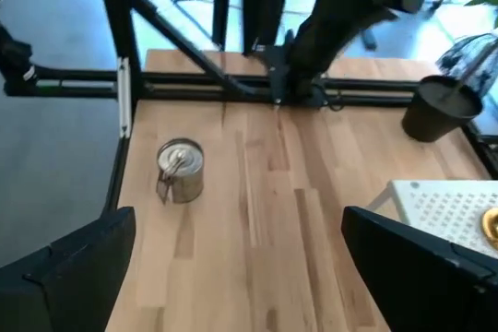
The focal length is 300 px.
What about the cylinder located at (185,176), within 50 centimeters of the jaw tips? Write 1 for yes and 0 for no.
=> 1
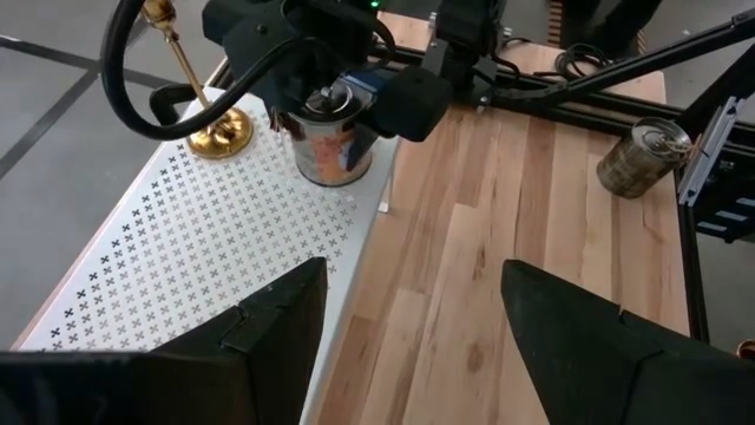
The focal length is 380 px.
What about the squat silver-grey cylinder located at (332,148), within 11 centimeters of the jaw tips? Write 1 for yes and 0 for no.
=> 0
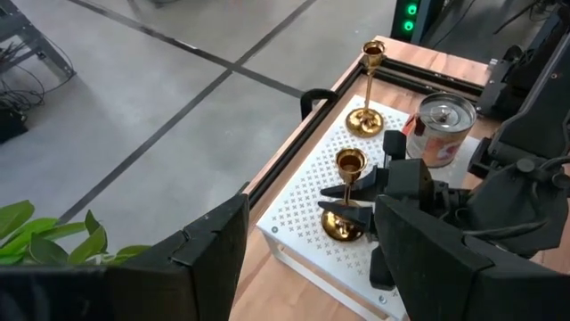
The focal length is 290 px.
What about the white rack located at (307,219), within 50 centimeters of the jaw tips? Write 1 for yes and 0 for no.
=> 1
